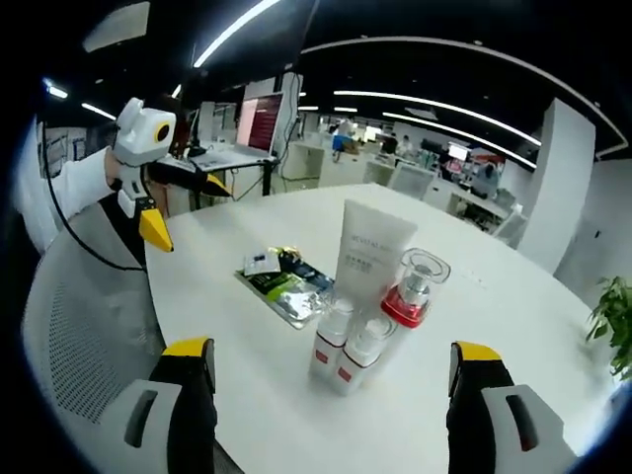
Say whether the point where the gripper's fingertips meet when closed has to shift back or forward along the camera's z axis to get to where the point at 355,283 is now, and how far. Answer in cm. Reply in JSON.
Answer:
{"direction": "forward", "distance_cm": 5.1}

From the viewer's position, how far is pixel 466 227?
841 mm

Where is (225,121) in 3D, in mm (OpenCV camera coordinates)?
(-2425, -2933, 3829)

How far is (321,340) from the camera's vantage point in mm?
173

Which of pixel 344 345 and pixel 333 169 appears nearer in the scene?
pixel 344 345

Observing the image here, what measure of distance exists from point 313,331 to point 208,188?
259 mm

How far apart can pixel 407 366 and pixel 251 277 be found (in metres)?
0.282

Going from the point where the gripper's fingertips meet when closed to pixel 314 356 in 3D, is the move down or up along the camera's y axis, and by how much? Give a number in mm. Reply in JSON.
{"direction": "down", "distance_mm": 57}

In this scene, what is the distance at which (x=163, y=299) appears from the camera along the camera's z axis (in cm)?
24.8

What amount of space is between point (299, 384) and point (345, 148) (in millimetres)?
3083

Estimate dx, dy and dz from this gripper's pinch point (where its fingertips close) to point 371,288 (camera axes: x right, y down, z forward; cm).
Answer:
(2.6, -1.9, 4.6)

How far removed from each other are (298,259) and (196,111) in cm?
142.6

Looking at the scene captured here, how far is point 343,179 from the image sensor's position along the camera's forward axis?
111.70 inches

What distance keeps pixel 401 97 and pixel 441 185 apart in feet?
10.850

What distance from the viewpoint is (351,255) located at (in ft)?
0.569

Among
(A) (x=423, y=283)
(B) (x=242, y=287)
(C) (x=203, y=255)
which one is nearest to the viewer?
(A) (x=423, y=283)

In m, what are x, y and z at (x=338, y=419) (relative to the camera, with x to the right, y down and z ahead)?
(0.010, 0.185, 0.167)

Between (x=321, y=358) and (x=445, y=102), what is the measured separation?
5214 millimetres

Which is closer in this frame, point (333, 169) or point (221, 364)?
point (221, 364)

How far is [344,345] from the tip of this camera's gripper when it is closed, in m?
0.045

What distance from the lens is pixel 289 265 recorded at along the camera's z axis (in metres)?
0.380

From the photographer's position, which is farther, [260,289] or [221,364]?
[260,289]

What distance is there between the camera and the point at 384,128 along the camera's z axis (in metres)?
4.764

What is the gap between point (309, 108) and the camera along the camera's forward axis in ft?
14.640

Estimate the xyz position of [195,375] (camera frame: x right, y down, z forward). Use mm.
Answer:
(-56, 54, 61)

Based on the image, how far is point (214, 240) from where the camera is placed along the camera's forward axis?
1.368 ft

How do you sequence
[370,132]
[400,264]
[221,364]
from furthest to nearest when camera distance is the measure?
1. [370,132]
2. [221,364]
3. [400,264]
